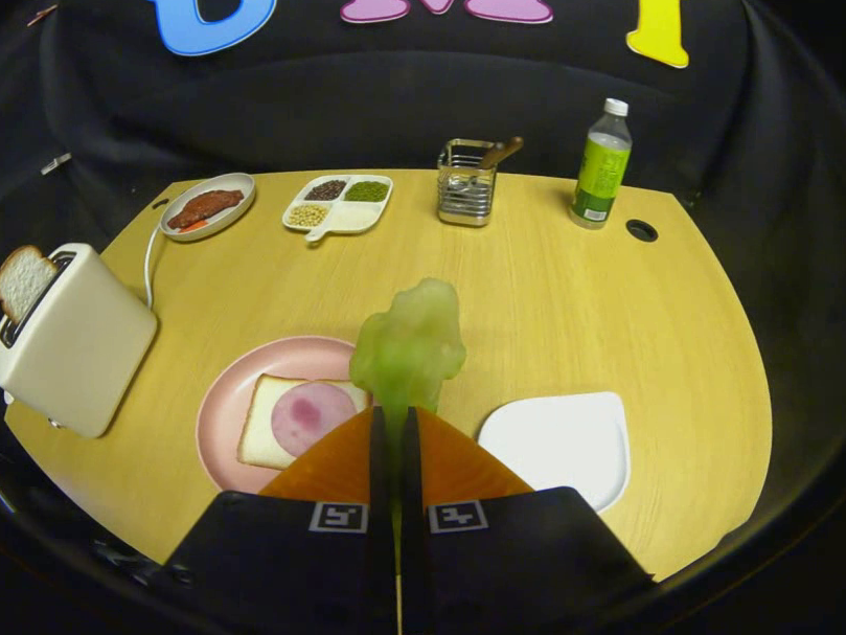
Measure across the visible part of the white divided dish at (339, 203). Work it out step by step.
Physical size ~ 18.3 cm
Edges: (283, 216), (389, 195)
Apparent size = sqrt((389 - 283)**2 + (216 - 195)**2) = 108 px
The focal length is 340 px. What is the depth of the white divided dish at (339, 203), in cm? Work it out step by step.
Depth = focal length * physical size / apparent size = 340 * 18.3 / 108 = 57.6 cm
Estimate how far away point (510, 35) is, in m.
0.434
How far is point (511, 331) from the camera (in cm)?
34.8
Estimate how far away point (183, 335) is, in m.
0.376
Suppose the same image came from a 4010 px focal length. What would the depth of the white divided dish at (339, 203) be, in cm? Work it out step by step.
Depth = focal length * physical size / apparent size = 4010 * 18.3 / 108 = 679.5 cm
